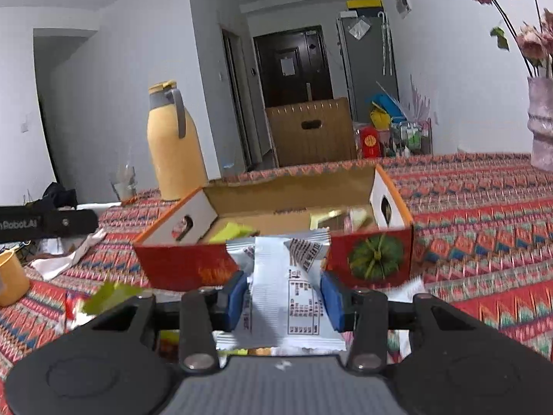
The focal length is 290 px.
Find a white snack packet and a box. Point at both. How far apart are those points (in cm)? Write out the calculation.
White snack packet: at (284, 311), depth ≈ 12.0 cm
Box: at (312, 131), depth ≈ 126.8 cm
Gap across the image ≈ 42.5 cm
Depth gap = 126.8 - 12.0 = 114.8 cm
Distance = sqrt(gap across the image^2 + depth gap^2) = sqrt(42.5^2 + 114.8^2) = 122.4 cm
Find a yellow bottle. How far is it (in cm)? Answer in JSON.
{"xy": [178, 161], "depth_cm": 68.7}
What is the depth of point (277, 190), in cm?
50.5
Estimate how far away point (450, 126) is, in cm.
149.5
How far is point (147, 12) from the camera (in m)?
2.334
